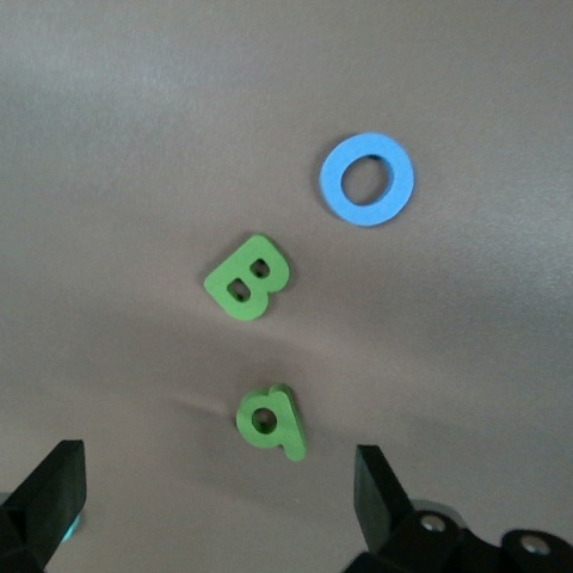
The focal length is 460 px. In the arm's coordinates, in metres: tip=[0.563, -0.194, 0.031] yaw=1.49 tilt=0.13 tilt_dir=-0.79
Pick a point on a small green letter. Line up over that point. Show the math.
Small green letter: at (267, 420)
Going straight down, the gripper lands at: (233, 419)
Offset right in the image ≈ 0.015 m
Offset up in the image ≈ 0.000 m
Image right, in the arm's axes = (cos(yaw), sin(yaw)) = (cos(1.49), sin(1.49)) = (0.081, 0.997)
Image up, in the arm's axes = (-sin(yaw), cos(yaw)) = (-0.997, 0.081)
Move = offset right × image right + offset up × image up = 0.015 × (0.081, 0.997) + 0.000 × (-0.997, 0.081) = (0.001, 0.015) m
New position = tip + move = (0.563, -0.194) + (0.001, 0.015) = (0.564, -0.179) m
Distance to move = √(0.001² + 0.015²) = 0.015 m
Already lined up (within 0.02 m)? 0.015 < 0.02, so yes
